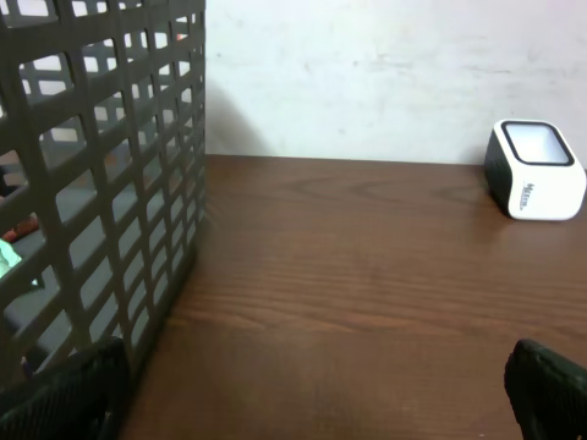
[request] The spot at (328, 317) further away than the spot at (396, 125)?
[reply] nope
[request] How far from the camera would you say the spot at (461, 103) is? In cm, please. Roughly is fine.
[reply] 55
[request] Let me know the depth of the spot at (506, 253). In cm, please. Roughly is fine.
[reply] 40
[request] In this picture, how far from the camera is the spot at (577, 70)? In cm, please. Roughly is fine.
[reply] 51
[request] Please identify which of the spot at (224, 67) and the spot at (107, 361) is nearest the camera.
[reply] spot at (107, 361)
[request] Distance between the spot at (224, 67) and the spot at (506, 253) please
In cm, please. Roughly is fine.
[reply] 42
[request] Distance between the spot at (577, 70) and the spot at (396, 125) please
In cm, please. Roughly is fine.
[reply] 25
